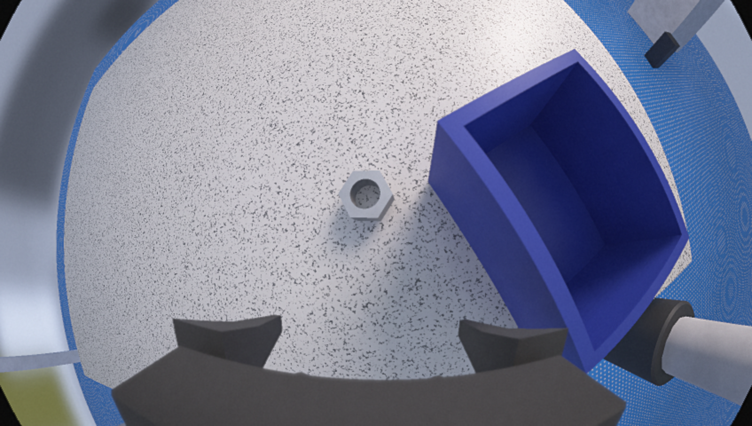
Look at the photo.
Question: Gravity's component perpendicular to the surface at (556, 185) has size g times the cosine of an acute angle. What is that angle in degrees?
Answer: 0°.

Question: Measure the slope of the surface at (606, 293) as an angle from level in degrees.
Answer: 90°.

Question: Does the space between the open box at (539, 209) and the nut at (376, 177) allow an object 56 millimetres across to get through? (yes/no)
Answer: No.

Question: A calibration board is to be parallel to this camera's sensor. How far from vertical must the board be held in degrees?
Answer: 77°.

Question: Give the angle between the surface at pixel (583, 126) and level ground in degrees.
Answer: 90°.

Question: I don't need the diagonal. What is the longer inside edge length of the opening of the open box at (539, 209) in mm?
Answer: 114 millimetres.

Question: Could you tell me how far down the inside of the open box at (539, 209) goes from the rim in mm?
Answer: 80 millimetres.

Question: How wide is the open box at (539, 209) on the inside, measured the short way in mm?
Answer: 89 millimetres.

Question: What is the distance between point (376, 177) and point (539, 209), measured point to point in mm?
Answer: 120 millimetres.

